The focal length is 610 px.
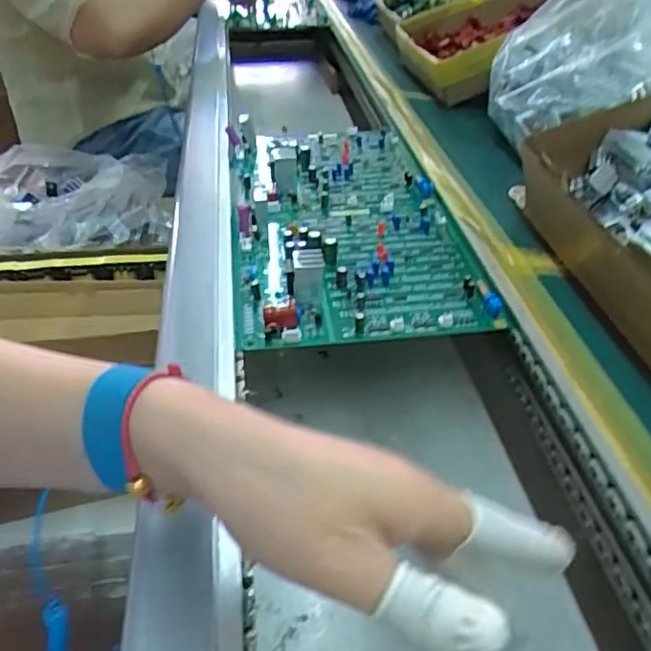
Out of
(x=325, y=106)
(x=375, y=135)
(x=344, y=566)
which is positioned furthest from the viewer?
(x=325, y=106)

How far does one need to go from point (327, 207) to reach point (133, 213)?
0.395m

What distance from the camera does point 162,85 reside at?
1155mm

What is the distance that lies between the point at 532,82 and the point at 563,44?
0.052m

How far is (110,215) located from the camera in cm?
82.2

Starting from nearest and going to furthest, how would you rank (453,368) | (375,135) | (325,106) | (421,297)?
(421,297) < (453,368) < (375,135) < (325,106)

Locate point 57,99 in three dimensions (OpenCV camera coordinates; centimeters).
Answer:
(-47.7, -40.4, 109.4)

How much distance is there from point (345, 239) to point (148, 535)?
0.965 feet

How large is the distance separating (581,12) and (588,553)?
0.515 m

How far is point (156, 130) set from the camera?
3.732 feet

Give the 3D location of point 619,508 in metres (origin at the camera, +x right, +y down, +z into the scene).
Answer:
(0.148, 0.092, 0.310)

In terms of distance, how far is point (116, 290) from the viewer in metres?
0.619

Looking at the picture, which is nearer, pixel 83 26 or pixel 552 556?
pixel 552 556

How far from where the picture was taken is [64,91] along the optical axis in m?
1.092

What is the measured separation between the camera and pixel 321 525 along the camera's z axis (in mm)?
189

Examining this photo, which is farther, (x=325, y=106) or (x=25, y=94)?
(x=325, y=106)

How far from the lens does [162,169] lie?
3.042 ft

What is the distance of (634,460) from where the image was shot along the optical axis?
31.9 centimetres

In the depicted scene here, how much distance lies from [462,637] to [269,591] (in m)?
0.224

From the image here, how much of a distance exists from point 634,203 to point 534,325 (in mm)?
137

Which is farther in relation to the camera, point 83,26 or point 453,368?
point 83,26

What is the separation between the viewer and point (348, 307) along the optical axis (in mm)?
436

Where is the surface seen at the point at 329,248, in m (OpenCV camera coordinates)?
(0.003, -0.059, 0.471)
